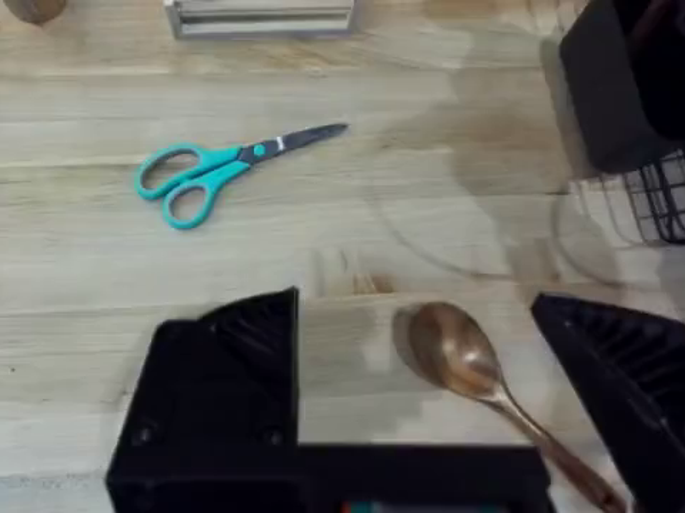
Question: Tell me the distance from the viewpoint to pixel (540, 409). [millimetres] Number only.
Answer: 499

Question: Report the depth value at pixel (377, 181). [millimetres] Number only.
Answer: 515

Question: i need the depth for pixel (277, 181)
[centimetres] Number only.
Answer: 50.0

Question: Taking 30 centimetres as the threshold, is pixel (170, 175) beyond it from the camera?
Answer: yes

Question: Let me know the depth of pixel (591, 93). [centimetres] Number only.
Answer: 48.7

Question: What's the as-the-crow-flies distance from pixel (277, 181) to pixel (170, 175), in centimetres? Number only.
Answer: 10.2

